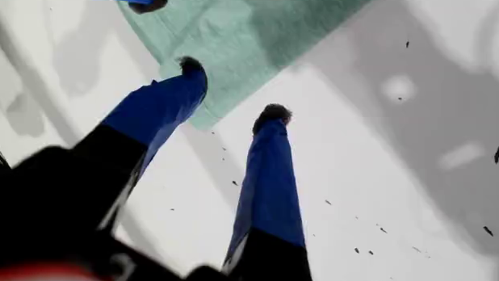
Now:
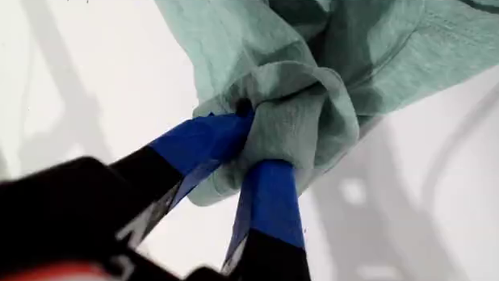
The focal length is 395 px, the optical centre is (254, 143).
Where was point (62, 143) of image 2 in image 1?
[100, 33]
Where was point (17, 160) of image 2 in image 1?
[61, 71]
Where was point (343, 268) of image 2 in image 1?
out of view
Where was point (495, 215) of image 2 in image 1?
out of view
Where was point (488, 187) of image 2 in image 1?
out of view
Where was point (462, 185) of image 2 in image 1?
out of view
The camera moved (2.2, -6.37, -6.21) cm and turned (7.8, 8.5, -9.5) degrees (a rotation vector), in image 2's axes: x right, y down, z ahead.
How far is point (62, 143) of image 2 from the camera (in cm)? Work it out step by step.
Same point in image 1: (100, 33)
Lens distortion: small
With the camera's turn undone = (100, 33) rotated by (-7.8, -8.5, 9.5) degrees = (52, 54)
Disparity in y = 54 − 143 = -89 px
Pixels from centre = 54 − 143 = -89 px
Depth = (focal length × move down − pixels from centre × move ahead) ÷ disparity = (395 × (-6.37) − (-89) × (-6.21)) ÷ (-89) = (-2516.15 − 552.69) ÷ (-89) = -3068.84 ÷ (-89) = 34.5 cm
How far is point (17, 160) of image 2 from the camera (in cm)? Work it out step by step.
Same point in image 1: (61, 71)
Lens distortion: small
With the camera's turn undone = (61, 71) rotated by (-7.8, -8.5, 9.5) degrees = (-1, 84)
Disparity in y = 84 − 160 = -76 px
Pixels from centre = 84 − 143 = -59 px
Depth = (focal length × move down − pixels from centre × move ahead) ÷ disparity = (395 × (-6.37) − (-59) × (-6.21)) ÷ (-76) = (-2516.15 − 366.39) ÷ (-76) = -2882.54 ÷ (-76) = 37.9 cm
